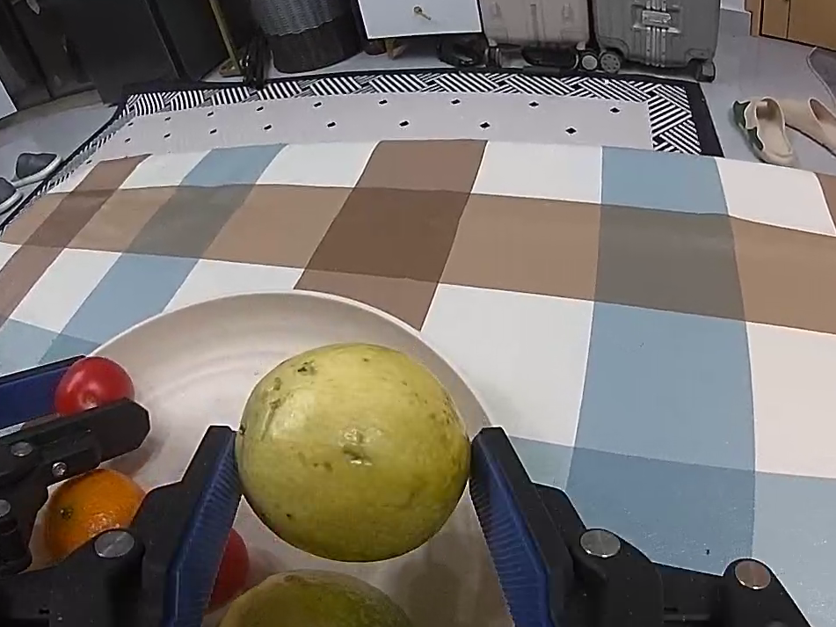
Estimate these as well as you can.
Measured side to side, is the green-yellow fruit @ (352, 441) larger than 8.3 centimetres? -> no
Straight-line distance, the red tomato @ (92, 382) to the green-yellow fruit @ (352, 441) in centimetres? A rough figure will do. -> 11 centimetres
